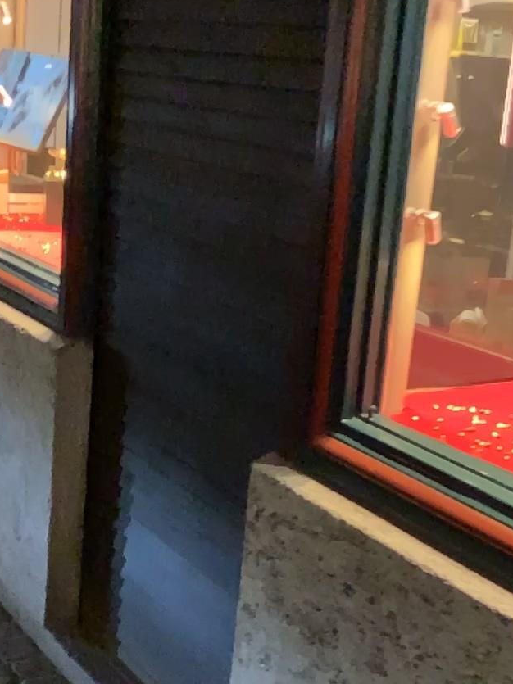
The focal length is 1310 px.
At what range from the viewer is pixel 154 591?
2.66 m

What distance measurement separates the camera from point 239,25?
2.37 metres

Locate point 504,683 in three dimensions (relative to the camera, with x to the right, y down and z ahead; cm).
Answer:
(31, 43, 160)

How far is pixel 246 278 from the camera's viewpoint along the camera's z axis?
2359 mm

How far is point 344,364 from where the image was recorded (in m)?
2.05

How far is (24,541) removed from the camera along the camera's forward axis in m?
3.19

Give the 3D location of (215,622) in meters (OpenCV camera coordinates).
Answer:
(-0.08, 0.53, 2.46)

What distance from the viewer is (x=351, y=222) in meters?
2.00

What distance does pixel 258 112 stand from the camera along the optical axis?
2.31 metres

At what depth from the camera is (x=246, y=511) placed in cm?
216

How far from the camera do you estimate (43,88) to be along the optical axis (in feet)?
12.2

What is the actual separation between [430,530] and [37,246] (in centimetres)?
211

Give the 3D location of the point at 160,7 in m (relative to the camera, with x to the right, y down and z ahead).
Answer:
(-0.19, -0.65, 2.64)
